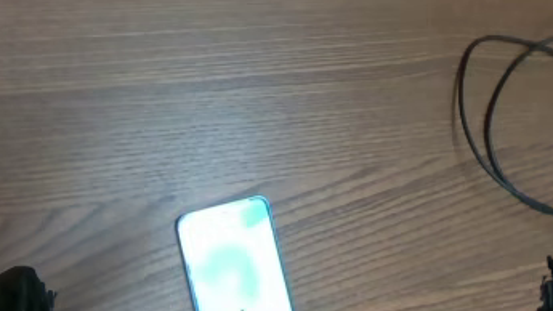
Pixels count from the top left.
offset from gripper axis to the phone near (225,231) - Left by 6 centimeters, down by 20 centimeters
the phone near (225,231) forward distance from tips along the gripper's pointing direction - 26 centimeters
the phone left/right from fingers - Left by 6 centimeters
